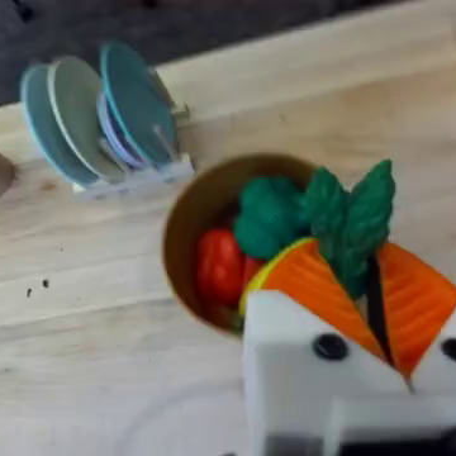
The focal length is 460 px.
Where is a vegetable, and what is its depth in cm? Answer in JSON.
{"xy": [219, 255], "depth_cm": 35.8}
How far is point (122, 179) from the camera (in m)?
0.458
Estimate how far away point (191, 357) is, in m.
0.399
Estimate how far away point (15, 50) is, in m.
1.945
